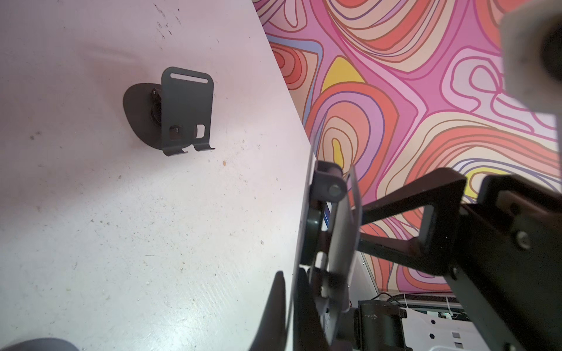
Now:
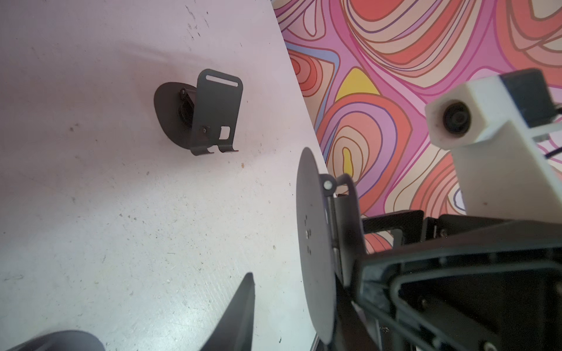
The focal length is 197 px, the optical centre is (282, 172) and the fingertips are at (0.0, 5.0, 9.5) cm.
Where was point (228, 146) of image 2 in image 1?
[203, 144]
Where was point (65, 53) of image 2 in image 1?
[22, 60]
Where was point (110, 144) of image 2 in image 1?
[76, 150]
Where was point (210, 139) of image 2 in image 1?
[184, 139]
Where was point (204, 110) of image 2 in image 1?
[173, 109]
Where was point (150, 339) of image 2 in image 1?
[131, 341]
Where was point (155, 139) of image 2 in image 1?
[126, 142]
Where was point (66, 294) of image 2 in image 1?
[36, 303]
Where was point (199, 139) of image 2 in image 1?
[171, 139]
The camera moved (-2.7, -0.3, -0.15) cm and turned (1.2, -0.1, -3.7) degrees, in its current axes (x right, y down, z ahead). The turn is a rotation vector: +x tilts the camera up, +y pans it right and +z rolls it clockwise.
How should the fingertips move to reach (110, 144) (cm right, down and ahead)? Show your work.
In image 1: (76, 150)
Lens distortion: small
Without the rotation = (76, 150) rotated by (-1.2, 0.1, 3.7) degrees = (79, 141)
Disparity in x = 79 - 110 = -31 px
Pixels from centre = 79 - 282 = -203 px
Depth = (focal length * move right - pixels from centre * move ahead) / disparity = (197 * (-2.7) - (-203) * (-0.15)) / (-31) = (-531.9 - 30.45) / (-31) = -562.35 / (-31) = 18.1 cm
Right of the camera: about -15.9 cm
Down from the camera: about -2.4 cm
Offset = (right, down, depth) - fingertips = (-15.9, -2.4, 18.1) - (0.0, 5.0, 9.5) = (-15.9, -7.4, 8.6) cm
Would the fingertips close on that exact spot? no
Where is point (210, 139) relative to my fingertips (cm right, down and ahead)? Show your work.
In image 1: (184, 139)
Lens distortion: small
Without the rotation = (184, 139) rotated by (-1.2, 0.1, 3.7) degrees = (187, 137)
Disparity in x = 187 - 210 = -23 px
Pixels from centre = 187 - 282 = -95 px
Depth = (focal length * move right - pixels from centre * move ahead) / disparity = (197 * (-2.7) - (-95) * (-0.15)) / (-23) = (-531.9 - 14.25) / (-23) = -546.15 / (-23) = 23.7 cm
Right of the camera: about -8.6 cm
Down from the camera: about -3.7 cm
Offset = (right, down, depth) - fingertips = (-8.6, -3.7, 23.7) - (0.0, 5.0, 9.5) = (-8.6, -8.7, 14.2) cm
Would the fingertips close on that exact spot? no
